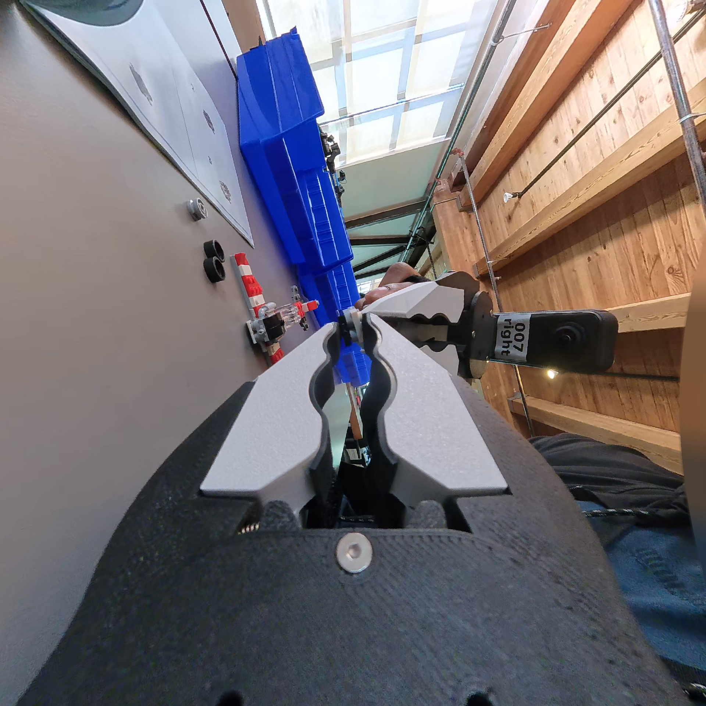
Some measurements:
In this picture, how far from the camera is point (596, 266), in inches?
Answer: 121.3 inches.
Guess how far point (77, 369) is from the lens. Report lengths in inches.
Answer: 3.2 inches.
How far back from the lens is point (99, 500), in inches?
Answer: 3.1 inches.
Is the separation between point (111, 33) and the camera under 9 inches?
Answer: Yes.
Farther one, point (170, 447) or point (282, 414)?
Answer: Point (170, 447).
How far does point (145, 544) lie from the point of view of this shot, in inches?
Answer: 2.2 inches.
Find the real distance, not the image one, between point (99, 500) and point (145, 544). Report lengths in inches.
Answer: 1.4 inches.
